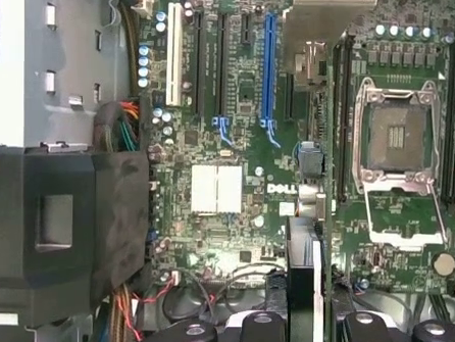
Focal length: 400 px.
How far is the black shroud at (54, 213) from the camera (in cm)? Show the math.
Physical size ≈ 9.7 cm
Opposite edges: (54, 153), (54, 321)
Size in pixels = 321 - 153 = 168 px
Distance = focal length · physical size / size in pixels = 400 · 9.7 / 168 = 23.1 cm
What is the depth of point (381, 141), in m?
0.357
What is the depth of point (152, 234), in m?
0.357
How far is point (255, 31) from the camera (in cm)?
35.2
